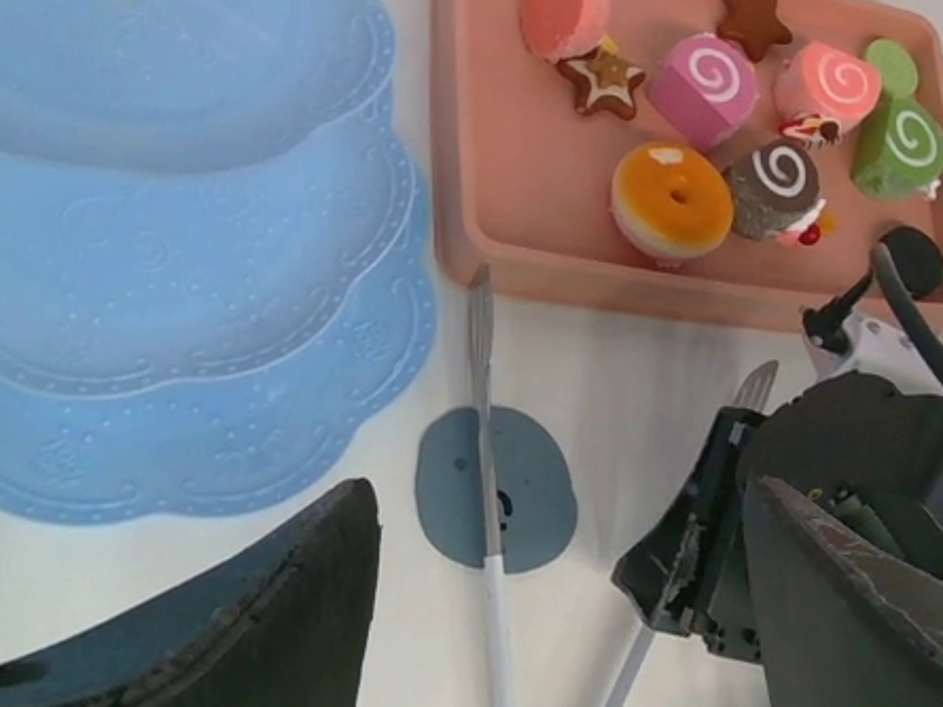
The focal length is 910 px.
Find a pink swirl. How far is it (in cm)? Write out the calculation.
Location: (710, 87)
Edge pixels: (670, 52), (742, 124)
Size in pixels = √((742 - 670)² + (124 - 52)²) = 102 px
True size ≈ 5.9 cm
Depth = focal length × true size / size in pixels = 910 × 5.9 / 102 = 52.6 cm
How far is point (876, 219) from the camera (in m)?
0.59
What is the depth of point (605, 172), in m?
0.52
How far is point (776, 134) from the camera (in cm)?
57.3
